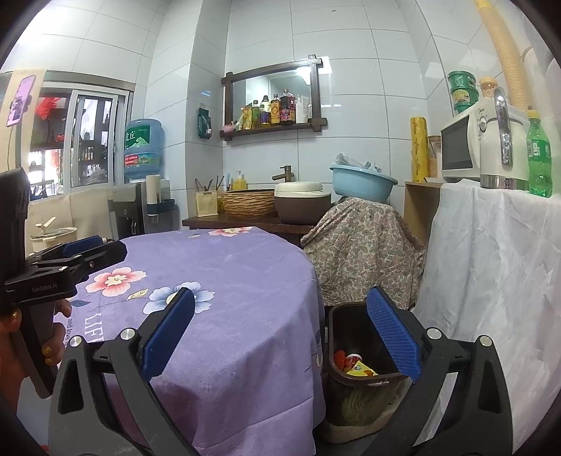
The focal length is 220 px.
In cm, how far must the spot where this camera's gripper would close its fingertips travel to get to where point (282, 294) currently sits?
25.9

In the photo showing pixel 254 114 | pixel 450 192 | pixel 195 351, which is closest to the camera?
pixel 195 351

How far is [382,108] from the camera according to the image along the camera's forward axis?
1.101m

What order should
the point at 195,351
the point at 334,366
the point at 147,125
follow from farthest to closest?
the point at 147,125 → the point at 334,366 → the point at 195,351

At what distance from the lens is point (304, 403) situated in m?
0.239

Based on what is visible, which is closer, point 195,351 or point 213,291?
point 195,351

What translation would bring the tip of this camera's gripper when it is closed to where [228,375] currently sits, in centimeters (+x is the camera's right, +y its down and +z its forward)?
(-6.3, 13.6, 7.2)

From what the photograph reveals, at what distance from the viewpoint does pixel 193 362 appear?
207mm

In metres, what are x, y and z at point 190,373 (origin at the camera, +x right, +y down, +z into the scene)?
(-0.106, 0.169, 0.190)

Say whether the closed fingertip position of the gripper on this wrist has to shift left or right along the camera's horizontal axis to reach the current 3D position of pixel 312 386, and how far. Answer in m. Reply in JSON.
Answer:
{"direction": "right", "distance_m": 0.046}

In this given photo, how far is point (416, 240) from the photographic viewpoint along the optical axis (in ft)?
2.881

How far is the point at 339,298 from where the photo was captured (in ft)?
3.106

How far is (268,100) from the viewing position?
127.9 cm

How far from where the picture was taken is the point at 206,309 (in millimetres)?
323

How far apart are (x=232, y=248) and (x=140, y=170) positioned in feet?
3.190

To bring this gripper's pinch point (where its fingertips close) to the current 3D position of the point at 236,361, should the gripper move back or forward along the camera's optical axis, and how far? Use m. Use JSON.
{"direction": "forward", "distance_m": 0.090}

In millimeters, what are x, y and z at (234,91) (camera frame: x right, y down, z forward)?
(-371, -1054, 1417)

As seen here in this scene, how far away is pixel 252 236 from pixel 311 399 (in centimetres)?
53.3

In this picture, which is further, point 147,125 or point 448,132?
point 147,125

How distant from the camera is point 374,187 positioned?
888 mm

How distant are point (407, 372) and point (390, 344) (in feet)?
0.059

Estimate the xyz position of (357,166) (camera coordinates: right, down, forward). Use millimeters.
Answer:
(355, -282, 949)

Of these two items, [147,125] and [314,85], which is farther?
[314,85]

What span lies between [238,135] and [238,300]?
52.92 inches

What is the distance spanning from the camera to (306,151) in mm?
1335

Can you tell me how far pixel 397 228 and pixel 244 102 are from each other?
1.356 meters

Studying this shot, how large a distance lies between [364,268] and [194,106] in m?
1.378
